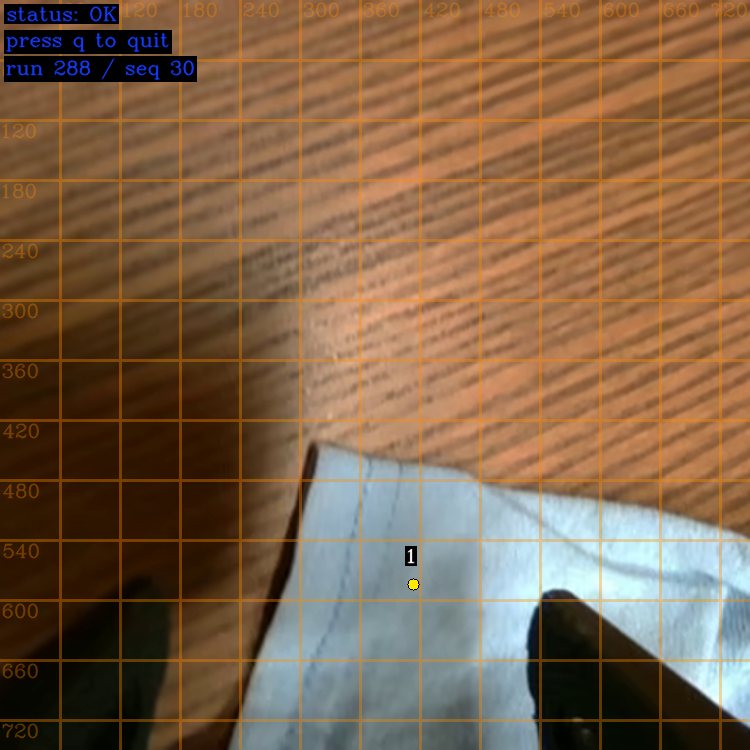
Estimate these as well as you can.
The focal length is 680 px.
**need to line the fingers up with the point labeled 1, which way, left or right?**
Right.

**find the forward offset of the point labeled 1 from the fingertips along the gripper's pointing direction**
0.021 m.

